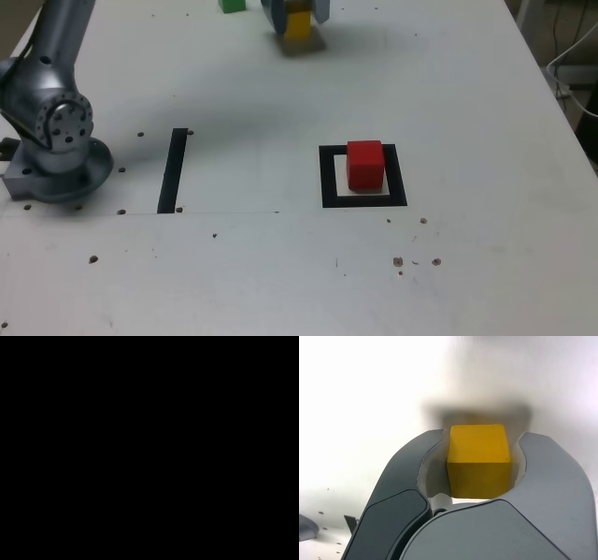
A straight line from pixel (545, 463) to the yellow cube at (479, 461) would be 4 cm long.
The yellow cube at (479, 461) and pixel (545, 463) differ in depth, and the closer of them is pixel (545, 463).
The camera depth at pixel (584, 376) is 12 cm.
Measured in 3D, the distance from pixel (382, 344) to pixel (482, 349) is 7 cm.
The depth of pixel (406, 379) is 14 cm.
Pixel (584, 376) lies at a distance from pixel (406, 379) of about 12 cm.
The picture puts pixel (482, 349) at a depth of 12 cm.
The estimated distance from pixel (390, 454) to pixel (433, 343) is 12 cm.
